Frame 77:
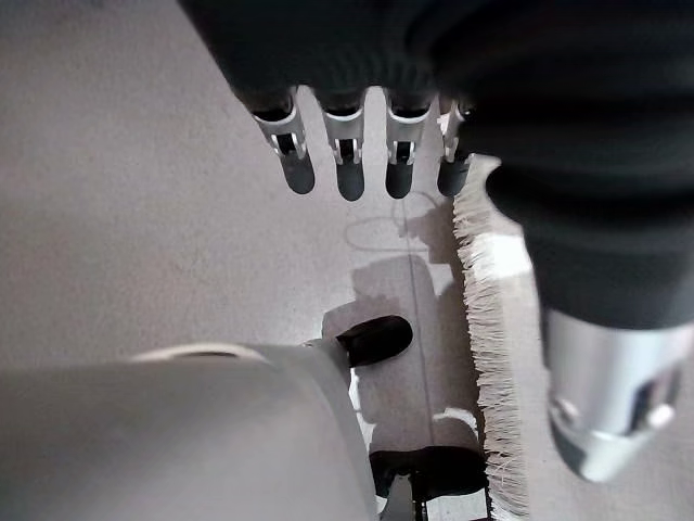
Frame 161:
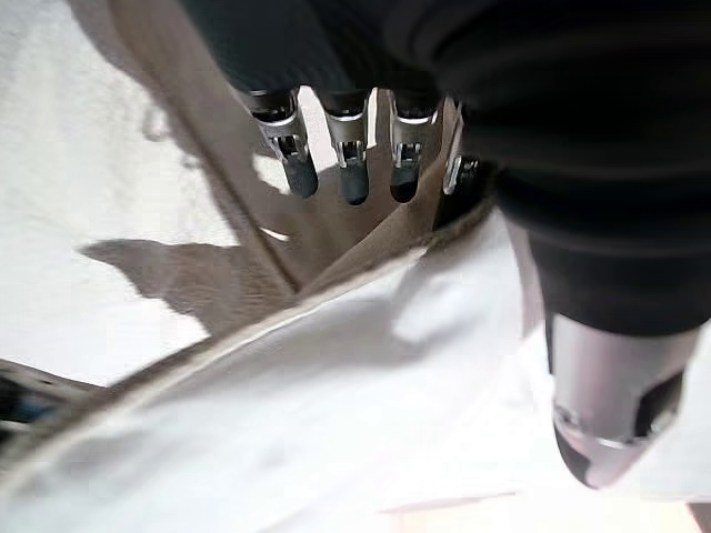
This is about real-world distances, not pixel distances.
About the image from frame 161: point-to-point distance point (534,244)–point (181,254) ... 34 cm.
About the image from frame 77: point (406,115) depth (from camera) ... 15 cm.
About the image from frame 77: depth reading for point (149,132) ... 66 cm.
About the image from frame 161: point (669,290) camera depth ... 7 cm.
